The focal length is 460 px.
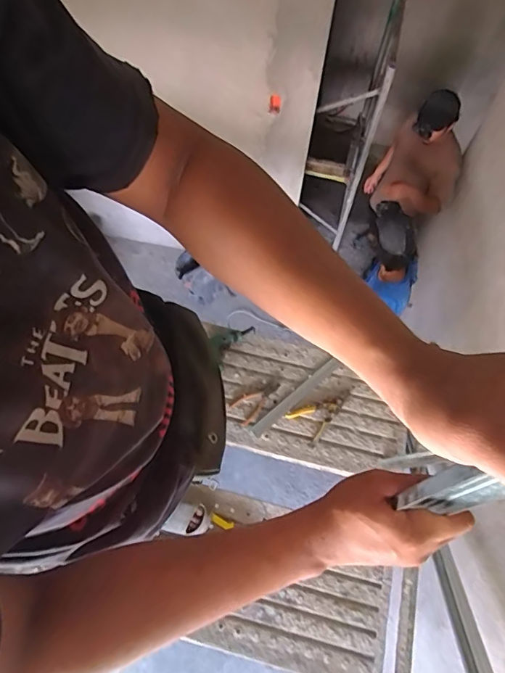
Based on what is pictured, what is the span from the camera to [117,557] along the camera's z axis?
15.84 inches

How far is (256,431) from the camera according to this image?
4.882 feet

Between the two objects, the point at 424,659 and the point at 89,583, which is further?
the point at 424,659

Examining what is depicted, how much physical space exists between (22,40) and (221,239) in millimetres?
163

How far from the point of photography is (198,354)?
633mm

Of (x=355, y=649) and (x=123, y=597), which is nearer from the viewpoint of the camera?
(x=123, y=597)

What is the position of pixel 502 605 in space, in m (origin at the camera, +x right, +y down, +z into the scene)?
(0.817, 0.881, 1.501)

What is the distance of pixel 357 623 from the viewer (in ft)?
4.240

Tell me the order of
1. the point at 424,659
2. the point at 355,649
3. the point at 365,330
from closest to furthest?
the point at 365,330 → the point at 355,649 → the point at 424,659

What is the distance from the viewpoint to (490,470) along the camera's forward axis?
0.189 m

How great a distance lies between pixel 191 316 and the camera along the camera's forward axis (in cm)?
65.8

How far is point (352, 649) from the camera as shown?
126.8 cm

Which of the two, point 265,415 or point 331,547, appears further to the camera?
point 265,415

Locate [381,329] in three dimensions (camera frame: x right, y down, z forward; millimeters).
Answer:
(75, -4, 269)

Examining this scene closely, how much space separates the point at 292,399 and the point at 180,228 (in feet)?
4.028

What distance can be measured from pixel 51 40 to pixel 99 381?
0.806 ft

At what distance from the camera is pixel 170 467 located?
544 mm

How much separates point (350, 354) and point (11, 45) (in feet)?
0.840

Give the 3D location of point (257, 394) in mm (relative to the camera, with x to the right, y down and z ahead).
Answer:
(16, 197, 1546)

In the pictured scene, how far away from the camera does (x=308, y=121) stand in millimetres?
2473

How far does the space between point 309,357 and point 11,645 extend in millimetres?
1324

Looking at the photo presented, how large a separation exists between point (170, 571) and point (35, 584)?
11.1 cm

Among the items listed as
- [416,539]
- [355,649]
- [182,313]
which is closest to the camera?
[416,539]
